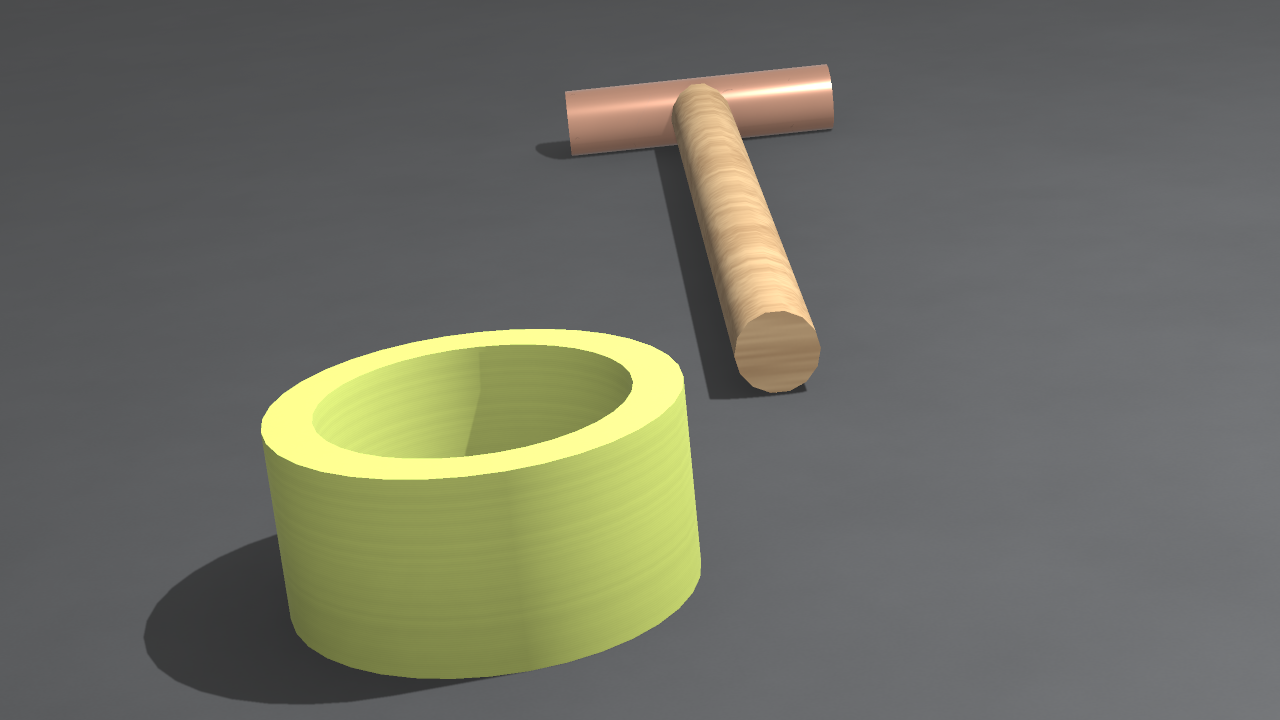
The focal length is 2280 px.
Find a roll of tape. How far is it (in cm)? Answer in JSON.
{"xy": [484, 523], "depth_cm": 49.4}
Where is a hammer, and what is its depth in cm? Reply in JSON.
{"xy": [726, 193], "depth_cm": 77.6}
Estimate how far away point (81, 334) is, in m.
0.781
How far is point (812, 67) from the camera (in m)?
0.950
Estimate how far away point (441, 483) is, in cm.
49.1
